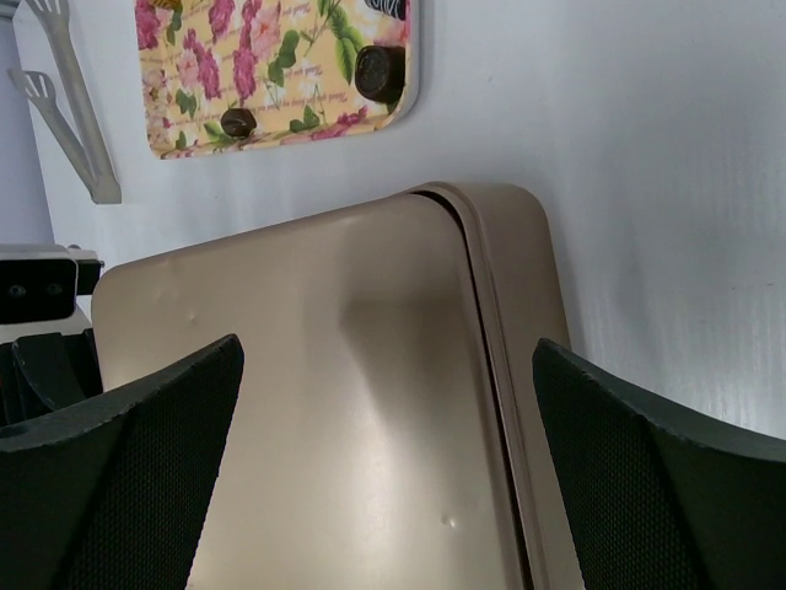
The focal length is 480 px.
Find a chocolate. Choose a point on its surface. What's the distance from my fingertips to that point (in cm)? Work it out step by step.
Where the fingertips would meet: at (386, 352), depth ≈ 14.9 cm
Chocolate: at (238, 123), depth ≈ 32.5 cm
Forward = object depth - fingertip depth = 32.5 - 14.9 = 17.6 cm
Right of the fingertips ≈ -10.3 cm
Down from the fingertips ≈ -13.4 cm
Total distance = sqrt(forward^2 + right^2 + down^2) = sqrt(17.6^2 + (-10.3)^2 + (-13.4)^2) = 24.4 cm
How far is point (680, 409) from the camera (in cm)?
9.2
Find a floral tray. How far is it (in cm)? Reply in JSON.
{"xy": [274, 58], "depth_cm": 30.1}
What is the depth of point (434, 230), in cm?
12.7
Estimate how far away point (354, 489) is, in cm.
16.1
